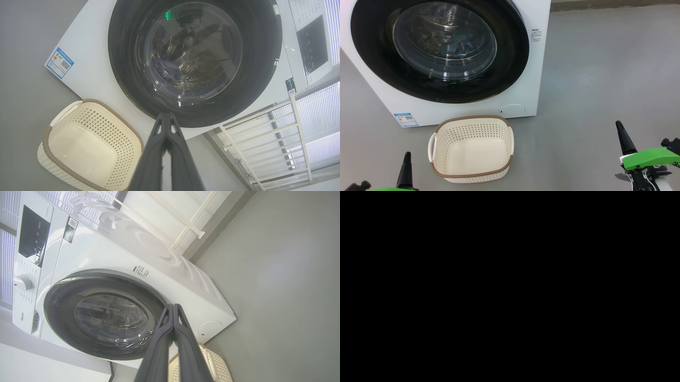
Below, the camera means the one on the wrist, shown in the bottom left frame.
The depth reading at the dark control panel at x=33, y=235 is thirty-five centimetres.
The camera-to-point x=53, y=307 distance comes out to forty-four centimetres.
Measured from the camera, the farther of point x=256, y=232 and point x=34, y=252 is point x=256, y=232.
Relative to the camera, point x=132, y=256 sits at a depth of forty centimetres.
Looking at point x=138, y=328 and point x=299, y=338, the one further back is point x=138, y=328.
